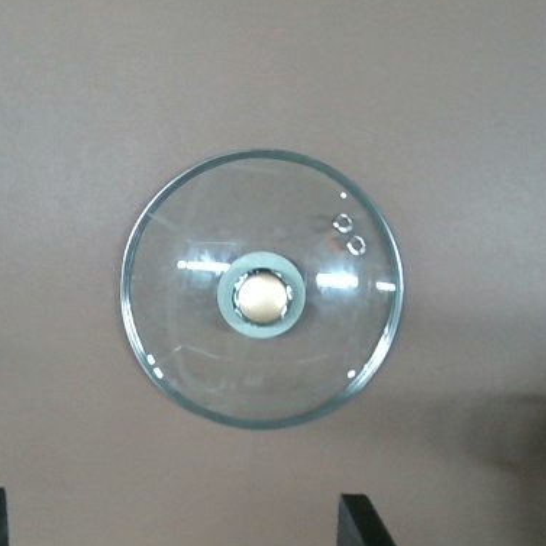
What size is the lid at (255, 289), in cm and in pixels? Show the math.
Physical size ≈ 24.4 cm
Endpoints: (120, 289), (403, 289)
Size in the image = 403 - 120 = 283 px
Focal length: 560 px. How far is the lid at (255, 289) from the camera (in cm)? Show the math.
Distance from the camera = focal length · physical size / size in the image = 560 · 24.4 / 283 = 48.3 cm
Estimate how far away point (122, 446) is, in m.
0.514
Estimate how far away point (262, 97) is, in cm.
46.7
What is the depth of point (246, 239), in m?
0.484
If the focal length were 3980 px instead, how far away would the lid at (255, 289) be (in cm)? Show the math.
Distance from the camera = focal length · physical size / size in the image = 3980 · 24.4 / 283 = 343.2 cm
